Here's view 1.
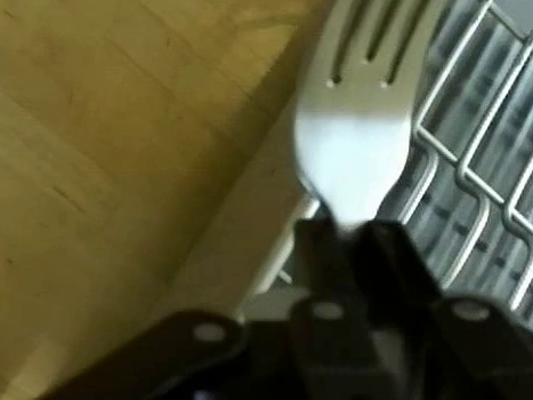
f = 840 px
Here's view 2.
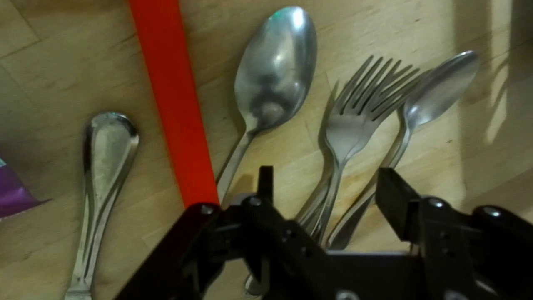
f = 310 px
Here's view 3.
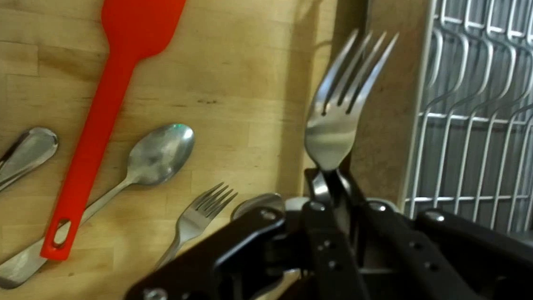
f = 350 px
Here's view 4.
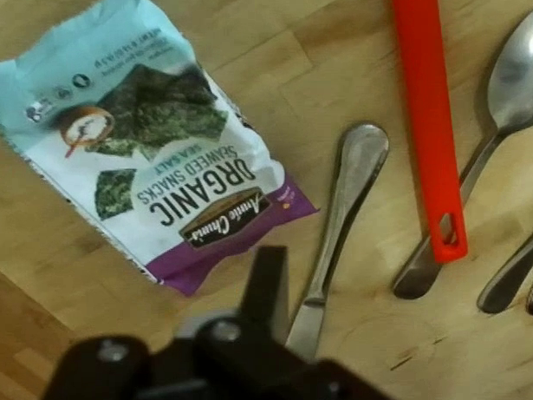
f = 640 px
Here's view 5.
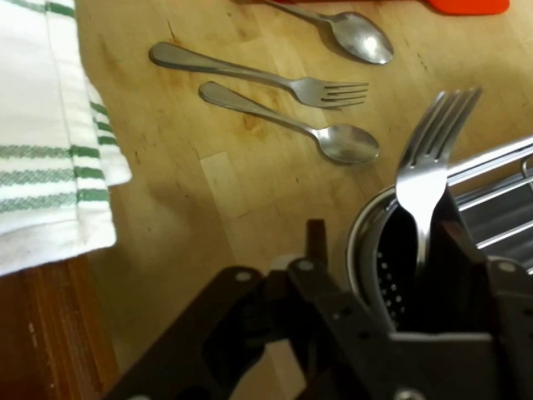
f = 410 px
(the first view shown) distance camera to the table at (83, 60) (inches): 13.9
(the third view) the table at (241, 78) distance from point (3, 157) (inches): 7.8
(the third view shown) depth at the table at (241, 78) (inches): 12.6
